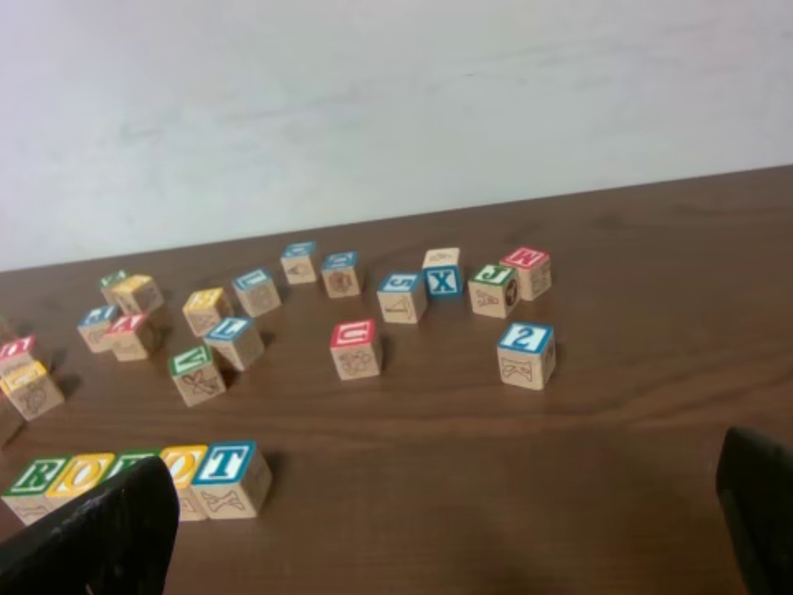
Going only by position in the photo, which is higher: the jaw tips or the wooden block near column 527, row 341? the wooden block near column 527, row 341
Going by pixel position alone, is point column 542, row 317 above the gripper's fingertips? yes
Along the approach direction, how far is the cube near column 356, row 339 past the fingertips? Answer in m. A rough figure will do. 0.26 m
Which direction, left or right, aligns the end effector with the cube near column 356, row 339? left
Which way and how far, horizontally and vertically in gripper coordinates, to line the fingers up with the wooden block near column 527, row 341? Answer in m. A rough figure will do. right by 0.06 m, down by 0.10 m
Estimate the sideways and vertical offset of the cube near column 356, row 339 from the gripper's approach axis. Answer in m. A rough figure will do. left by 0.05 m, down by 0.12 m
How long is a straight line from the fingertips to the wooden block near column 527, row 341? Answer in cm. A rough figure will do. 26 cm
